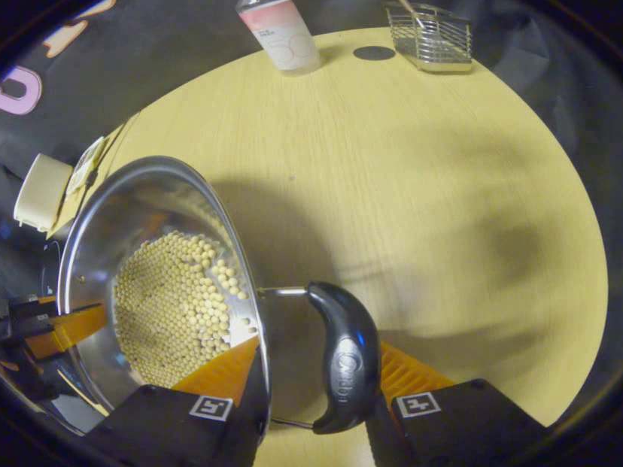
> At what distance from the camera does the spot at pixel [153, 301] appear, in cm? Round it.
Approximately 21 cm
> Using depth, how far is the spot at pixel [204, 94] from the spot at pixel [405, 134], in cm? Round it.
Approximately 34 cm
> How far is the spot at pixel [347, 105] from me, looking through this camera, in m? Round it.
Approximately 0.22 m
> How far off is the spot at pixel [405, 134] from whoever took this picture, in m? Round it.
Approximately 0.19 m
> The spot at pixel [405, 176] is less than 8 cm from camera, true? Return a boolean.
False
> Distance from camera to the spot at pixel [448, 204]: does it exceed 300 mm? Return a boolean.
False
